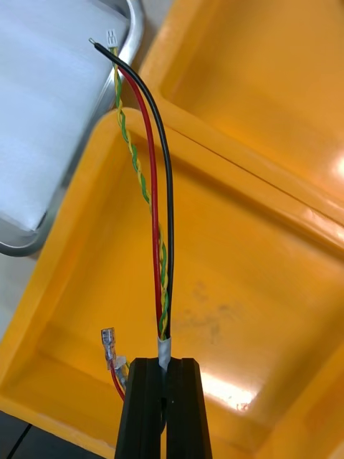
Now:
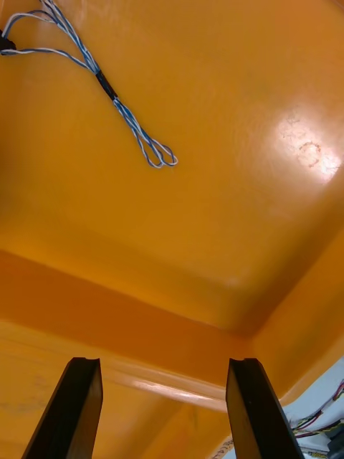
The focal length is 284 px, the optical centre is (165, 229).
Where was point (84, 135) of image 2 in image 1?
[302, 16]
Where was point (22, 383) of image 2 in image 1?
[181, 291]
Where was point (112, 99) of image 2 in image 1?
out of view
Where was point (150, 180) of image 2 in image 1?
out of view
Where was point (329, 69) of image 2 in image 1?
out of view
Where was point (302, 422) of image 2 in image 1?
out of view
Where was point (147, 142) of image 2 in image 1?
out of view
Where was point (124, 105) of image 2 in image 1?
out of view
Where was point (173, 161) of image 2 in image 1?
out of view
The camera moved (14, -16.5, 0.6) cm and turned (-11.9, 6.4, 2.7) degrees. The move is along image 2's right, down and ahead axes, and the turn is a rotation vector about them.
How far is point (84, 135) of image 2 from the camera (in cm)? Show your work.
Same point in image 1: (302, 16)
Lens distortion: small
With the camera's turn undone = (302, 16) rotated by (11.9, -6.4, -2.7) degrees = (275, -87)
Disparity in y = -87 − 135 = -222 px
Pixels from centre = -87 − 229 = -316 px
Depth = (focal length × move down − pixels from centre × move ahead) / disparity = (284 × (-16.5) − (-316) × 0.6) / (-222) = (-4686 − (-189.6)) / (-222) = -4496.4 / (-222) = 20.3 cm
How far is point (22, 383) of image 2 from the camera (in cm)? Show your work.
Same point in image 1: (181, 291)
Lens distortion: small
With the camera's turn undone = (181, 291) rotated by (11.9, -6.4, -2.7) degrees = (151, 231)
Disparity in y = 231 − 383 = -152 px
Pixels from centre = 231 − 229 = 2 px
Depth = (focal length × move down − pixels from centre × move ahead) / disparity = (284 × (-16.5) − 2 × 0.6) / (-152) = (-4686 − 1.2) / (-152) = -4687.2 / (-152) = 30.8 cm
